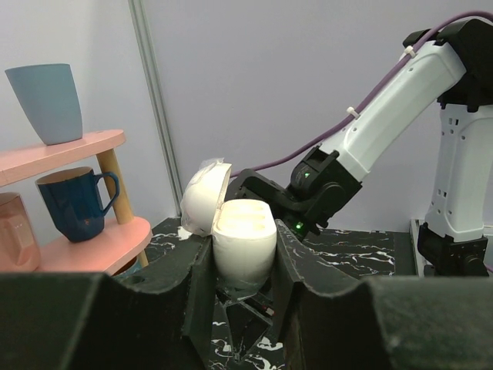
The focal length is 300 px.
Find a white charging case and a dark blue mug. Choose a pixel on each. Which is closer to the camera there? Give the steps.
White charging case: at (240, 225), depth ≈ 11.8 cm
Dark blue mug: at (69, 192), depth ≈ 45.0 cm
Comparison: 11.8 < 45.0
Closer to the camera: white charging case
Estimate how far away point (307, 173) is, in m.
0.370
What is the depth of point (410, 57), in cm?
35.3
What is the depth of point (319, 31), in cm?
72.3
